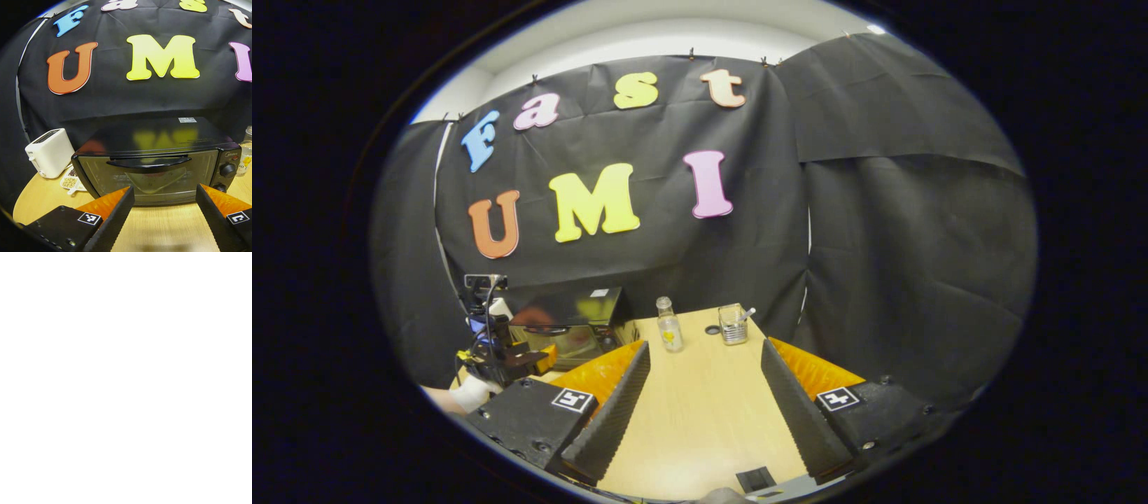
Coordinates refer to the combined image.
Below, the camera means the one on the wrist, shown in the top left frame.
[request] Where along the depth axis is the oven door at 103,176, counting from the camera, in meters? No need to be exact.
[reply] about 0.23 meters
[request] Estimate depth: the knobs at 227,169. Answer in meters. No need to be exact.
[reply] about 0.16 meters
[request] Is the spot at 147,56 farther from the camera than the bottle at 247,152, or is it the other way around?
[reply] the spot at 147,56
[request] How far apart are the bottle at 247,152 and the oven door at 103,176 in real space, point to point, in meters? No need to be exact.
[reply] about 0.36 meters
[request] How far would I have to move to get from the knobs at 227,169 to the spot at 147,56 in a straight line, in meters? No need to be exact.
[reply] about 0.56 meters
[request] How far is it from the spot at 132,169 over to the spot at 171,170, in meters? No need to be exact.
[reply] about 0.06 meters
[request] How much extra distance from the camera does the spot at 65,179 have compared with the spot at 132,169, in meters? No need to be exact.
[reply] about 0.21 meters
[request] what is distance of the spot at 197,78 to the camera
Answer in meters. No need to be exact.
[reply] about 0.47 meters
